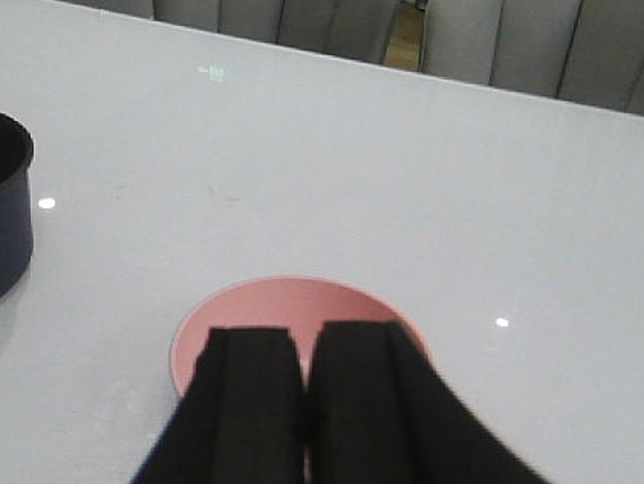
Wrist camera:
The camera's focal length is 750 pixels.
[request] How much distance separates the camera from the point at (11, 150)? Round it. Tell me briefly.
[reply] The camera sees the point at (11, 150) at a depth of 53 centimetres.
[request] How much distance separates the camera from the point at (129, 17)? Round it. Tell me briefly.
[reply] The camera sees the point at (129, 17) at a depth of 100 centimetres.
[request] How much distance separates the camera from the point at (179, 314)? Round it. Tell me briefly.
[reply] The camera sees the point at (179, 314) at a depth of 50 centimetres.
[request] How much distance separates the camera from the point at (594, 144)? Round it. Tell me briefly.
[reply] The camera sees the point at (594, 144) at a depth of 80 centimetres.
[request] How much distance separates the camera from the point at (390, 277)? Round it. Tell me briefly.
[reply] The camera sees the point at (390, 277) at a depth of 56 centimetres.
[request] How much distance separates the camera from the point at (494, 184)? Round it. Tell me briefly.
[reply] The camera sees the point at (494, 184) at a depth of 70 centimetres.
